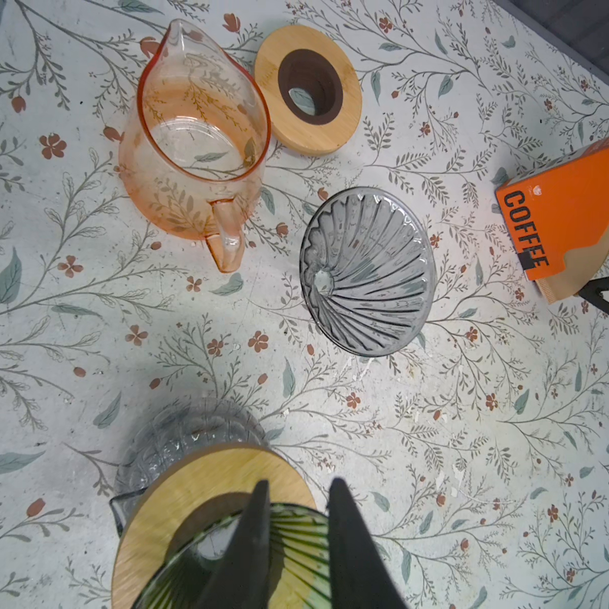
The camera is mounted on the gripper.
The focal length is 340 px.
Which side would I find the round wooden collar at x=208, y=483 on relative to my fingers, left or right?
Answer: From what I can see, left.
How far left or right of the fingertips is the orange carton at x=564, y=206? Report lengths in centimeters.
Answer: That's 27.7 centimeters to the right.
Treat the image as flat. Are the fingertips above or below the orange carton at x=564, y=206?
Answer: In the image, the fingertips are below the orange carton at x=564, y=206.
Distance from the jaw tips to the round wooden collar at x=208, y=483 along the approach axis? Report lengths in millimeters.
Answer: Looks like 51 millimeters.
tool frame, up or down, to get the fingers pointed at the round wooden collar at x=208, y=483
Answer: Move down.
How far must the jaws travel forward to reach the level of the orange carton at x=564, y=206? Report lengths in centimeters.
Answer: Estimated 29.3 centimeters.
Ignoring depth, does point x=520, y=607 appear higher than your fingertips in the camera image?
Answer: No.
